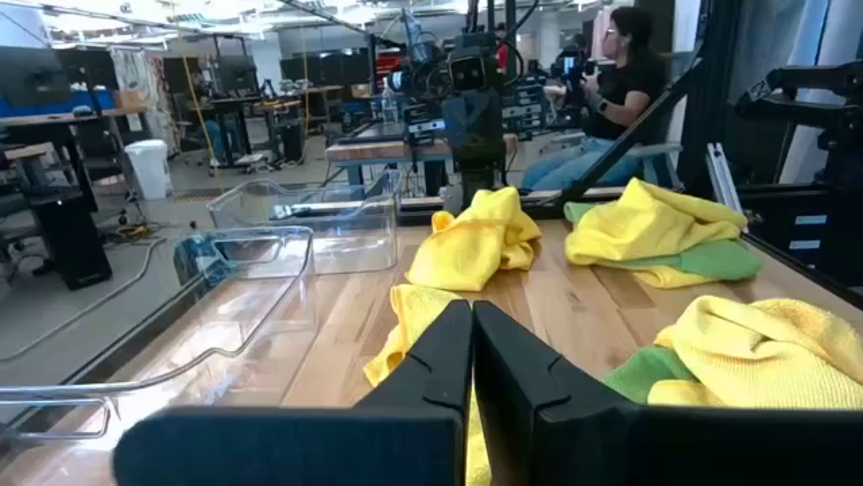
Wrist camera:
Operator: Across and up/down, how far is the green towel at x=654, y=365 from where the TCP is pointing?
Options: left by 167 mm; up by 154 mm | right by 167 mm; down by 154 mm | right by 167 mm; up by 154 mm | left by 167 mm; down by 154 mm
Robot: right by 167 mm; down by 154 mm
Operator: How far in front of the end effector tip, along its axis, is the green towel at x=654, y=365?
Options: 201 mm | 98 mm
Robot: 201 mm
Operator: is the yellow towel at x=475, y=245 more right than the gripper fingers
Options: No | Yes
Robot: Yes
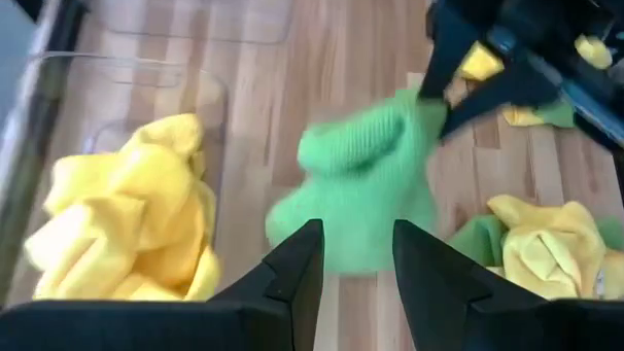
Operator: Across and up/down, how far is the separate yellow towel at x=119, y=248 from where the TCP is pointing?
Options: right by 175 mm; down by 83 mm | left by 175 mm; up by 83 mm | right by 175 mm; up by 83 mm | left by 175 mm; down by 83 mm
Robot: left by 175 mm; down by 83 mm
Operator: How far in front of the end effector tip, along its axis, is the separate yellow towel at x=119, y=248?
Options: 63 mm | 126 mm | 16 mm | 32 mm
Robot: 126 mm
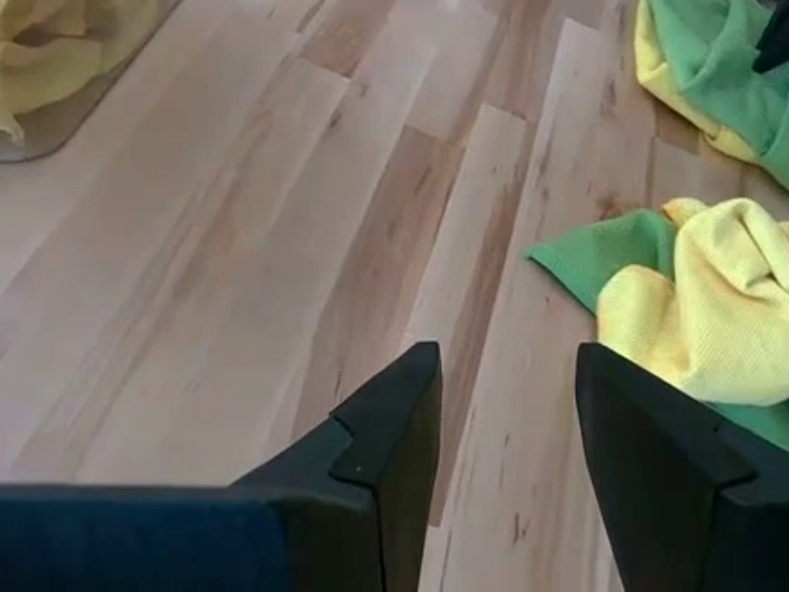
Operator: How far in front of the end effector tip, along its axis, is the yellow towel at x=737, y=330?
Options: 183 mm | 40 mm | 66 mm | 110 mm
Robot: 183 mm
